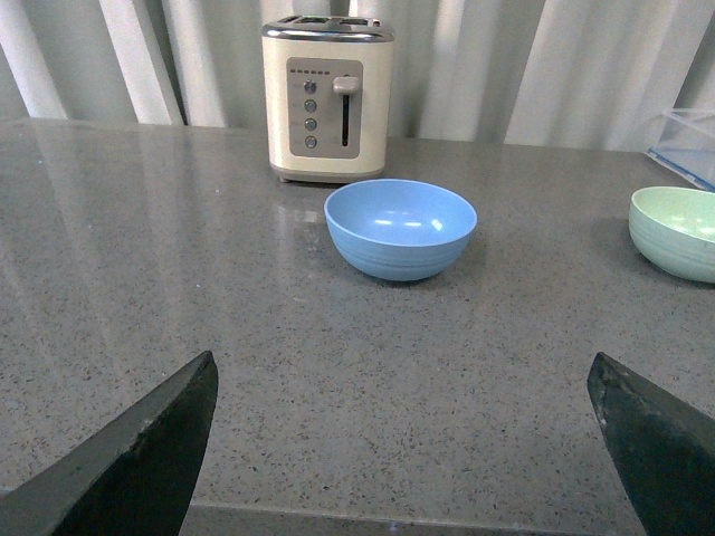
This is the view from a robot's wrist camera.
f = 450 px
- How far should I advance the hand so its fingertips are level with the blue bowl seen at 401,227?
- 35.3 centimetres ahead.
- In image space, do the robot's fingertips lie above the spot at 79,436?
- Yes.
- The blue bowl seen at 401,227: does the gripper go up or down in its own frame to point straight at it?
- It's down.
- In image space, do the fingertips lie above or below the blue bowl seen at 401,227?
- In the picture, the fingertips are below the blue bowl seen at 401,227.
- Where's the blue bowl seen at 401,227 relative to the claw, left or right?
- Right!
